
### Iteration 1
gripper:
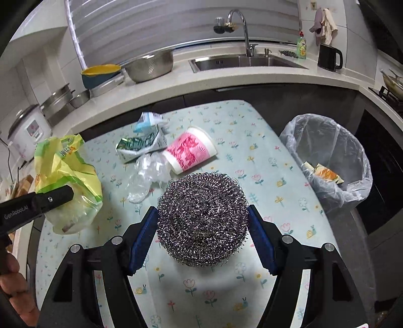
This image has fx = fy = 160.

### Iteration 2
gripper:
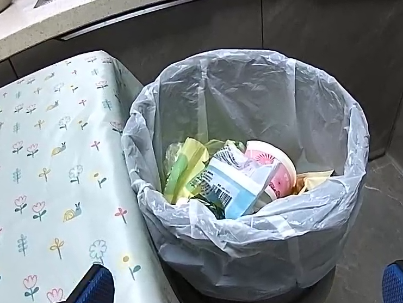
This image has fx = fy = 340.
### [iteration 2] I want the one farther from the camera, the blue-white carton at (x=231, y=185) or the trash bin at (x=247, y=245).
The blue-white carton

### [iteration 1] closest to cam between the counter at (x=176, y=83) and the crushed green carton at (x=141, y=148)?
The crushed green carton

